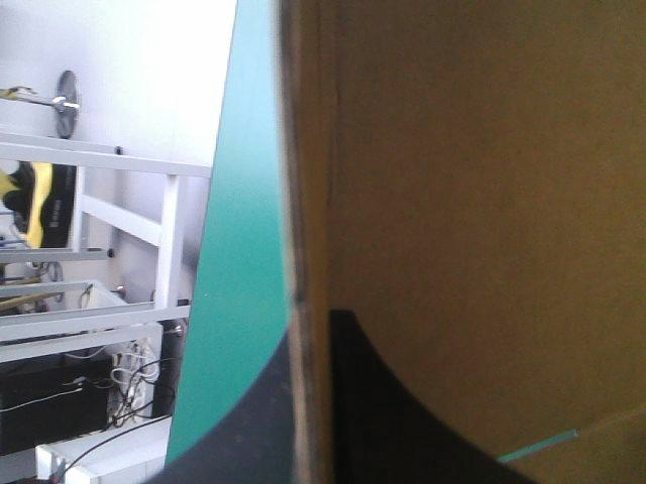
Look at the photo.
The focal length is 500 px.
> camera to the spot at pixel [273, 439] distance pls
0.07m
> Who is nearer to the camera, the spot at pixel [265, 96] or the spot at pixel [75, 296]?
the spot at pixel [265, 96]
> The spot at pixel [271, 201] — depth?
0.48m
